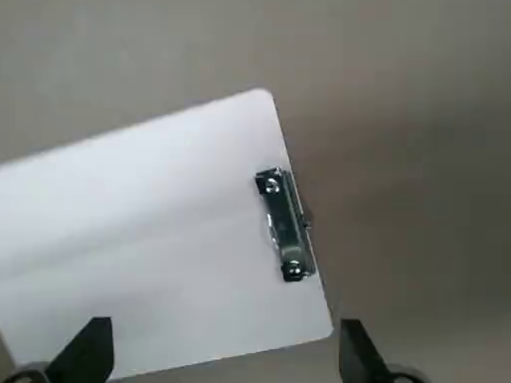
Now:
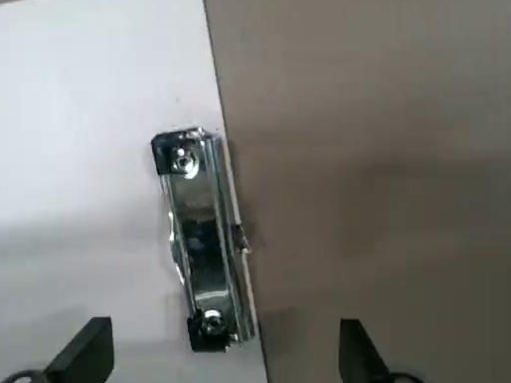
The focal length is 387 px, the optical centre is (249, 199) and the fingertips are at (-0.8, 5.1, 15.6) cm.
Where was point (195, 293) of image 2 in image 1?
[282, 250]
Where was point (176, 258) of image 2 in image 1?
[272, 234]
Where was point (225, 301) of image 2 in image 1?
[299, 253]
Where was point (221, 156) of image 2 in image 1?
[290, 181]
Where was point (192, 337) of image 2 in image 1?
[284, 275]
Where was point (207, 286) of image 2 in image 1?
[288, 245]
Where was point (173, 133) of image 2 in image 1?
[265, 172]
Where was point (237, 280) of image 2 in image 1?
[304, 241]
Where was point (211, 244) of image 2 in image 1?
[290, 225]
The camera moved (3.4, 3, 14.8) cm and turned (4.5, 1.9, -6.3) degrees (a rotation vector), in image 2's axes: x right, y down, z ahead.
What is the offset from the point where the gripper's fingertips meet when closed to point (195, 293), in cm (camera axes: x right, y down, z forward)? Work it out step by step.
Same point in image 1: (282, 250)
Lens distortion: small
Without the rotation = (282, 250) rotated by (-4.5, -1.9, 6.3) degrees = (262, 284)
Disparity in x = 262 − 195 = 67 px
Pixels from centre = 262 − 249 = 13 px
Depth = (focal length × move right − pixels from centre × move ahead) / disparity = (387 × 3.4 − 13 × 14.8) / 67 = (1315.8 − 192.4) / 67 = 1123.4 / 67 = 16.8 cm
Right of the camera = (x − centre x) × depth / focal length = (195 − 249) × 16.8 / 387 = -2.3 cm
Down from the camera = (y − centre y) × depth / focal length = (293 − 199) × 16.8 / 387 = 4.1 cm
Offset = (right, down, depth) − fingertips = (-2.3, 4.1, 16.8) − (-0.8, 5.1, 15.6) = (-1.5, -1.0, 1.2) cm
Between the fingers? maybe
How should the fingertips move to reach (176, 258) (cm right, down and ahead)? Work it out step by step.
Same point in image 1: (272, 234)
Lens distortion: small
Without the rotation = (272, 234) rotated by (-4.5, -1.9, 6.3) degrees = (254, 266)
Disparity in x = 254 − 176 = 78 px
Pixels from centre = 254 − 249 = 5 px
Depth = (focal length × move right − pixels from centre × move ahead) / disparity = (387 × 3.4 − 5 × 14.8) / 78 = (1315.8 − 74) / 78 = 1241.8 / 78 = 15.9 cm
Right of the camera = (x − centre x) × depth / focal length = (176 − 249) × 15.9 / 387 = -3.0 cm
Down from the camera = (y − centre y) × depth / focal length = (258 − 199) × 15.9 / 387 = 2.4 cm
Offset = (right, down, depth) − fingertips = (-3.0, 2.4, 15.9) − (-0.8, 5.1, 15.6) = (-2.2, -2.7, 0.3) cm
Between the fingers? no
